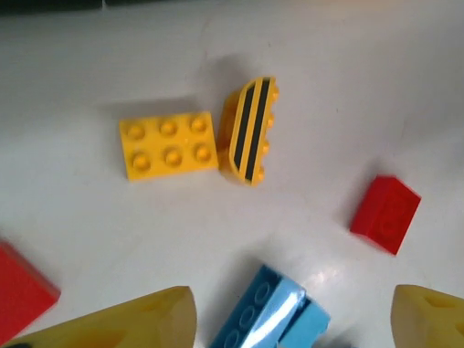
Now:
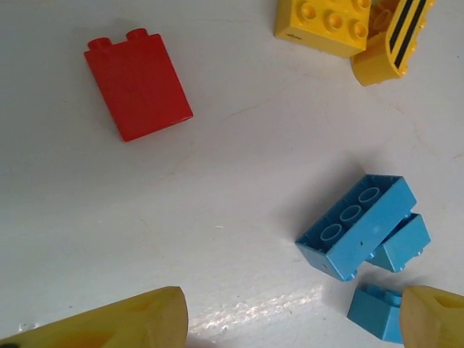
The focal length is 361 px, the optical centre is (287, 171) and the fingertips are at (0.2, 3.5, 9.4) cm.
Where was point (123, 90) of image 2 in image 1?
out of view
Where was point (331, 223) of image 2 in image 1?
[232, 329]
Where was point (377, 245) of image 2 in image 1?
[274, 344]
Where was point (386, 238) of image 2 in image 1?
[283, 334]
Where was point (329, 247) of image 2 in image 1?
out of view
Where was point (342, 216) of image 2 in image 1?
[241, 319]
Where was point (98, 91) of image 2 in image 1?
out of view
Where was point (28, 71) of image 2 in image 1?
out of view
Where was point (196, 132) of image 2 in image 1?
[73, 300]
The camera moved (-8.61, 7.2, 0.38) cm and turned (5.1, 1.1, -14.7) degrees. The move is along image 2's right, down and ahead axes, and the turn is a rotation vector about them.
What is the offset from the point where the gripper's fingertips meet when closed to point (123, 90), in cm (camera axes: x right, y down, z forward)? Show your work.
Same point in image 1: out of view, so can't triangulate
Estimated depth: about 14.7 cm
Right of the camera = (x - centre x) * depth / focal length = (123 - 287) * 14.7 / 361 = -6.7 cm
Down from the camera = (y - centre y) * depth / focal length = (90 - 171) * 14.7 / 361 = -3.3 cm
From the fingertips = (right, down, depth) - fingertips = (-6.7, -3.3, 14.7) - (0.2, 3.5, 9.4) = (-6.9, -6.8, 5.3) cm
Between the fingers? no
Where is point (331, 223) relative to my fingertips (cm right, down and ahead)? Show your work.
Same point in image 1: (232, 329)
Lens distortion: small
Without the rotation = (232, 329) rotated by (-5.1, -1.1, 14.7) degrees = (178, 348)
Parallax in x = 178 - 331 = -153 px
Pixels from centre = 178 - 287 = -109 px
Depth = (focal length * move right - pixels from centre * move ahead) / parallax = (361 * (-8.61) - (-109) * 0.38) / (-153) = (-3108.21 - (-41.42)) / (-153) = -3066.79 / (-153) = 20.0 cm
Right of the camera = (x - centre x) * depth / focal length = (331 - 287) * 20.0 / 361 = 2.4 cm
Down from the camera = (y - centre y) * depth / focal length = (223 - 171) * 20.0 / 361 = 2.9 cm
From the fingertips = (right, down, depth) - fingertips = (2.4, 2.9, 20.0) - (0.2, 3.5, 9.4) = (2.2, -0.6, 10.6) cm
Between the fingers? no
